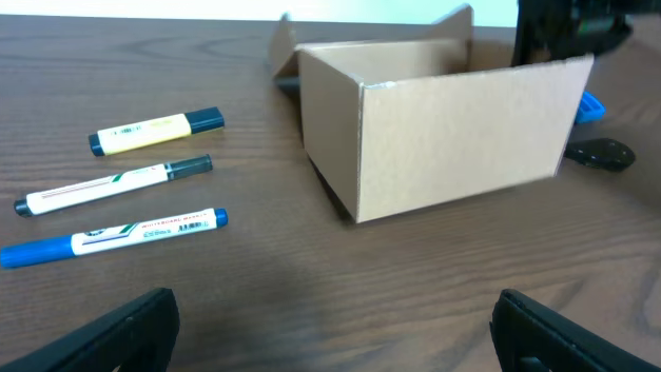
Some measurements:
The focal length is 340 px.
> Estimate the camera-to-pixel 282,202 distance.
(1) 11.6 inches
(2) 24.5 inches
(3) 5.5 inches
1
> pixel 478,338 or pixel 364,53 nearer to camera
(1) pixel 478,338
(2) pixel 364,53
1
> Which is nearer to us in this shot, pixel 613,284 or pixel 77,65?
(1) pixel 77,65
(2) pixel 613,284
2
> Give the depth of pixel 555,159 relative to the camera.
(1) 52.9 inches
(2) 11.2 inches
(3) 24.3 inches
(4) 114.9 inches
2
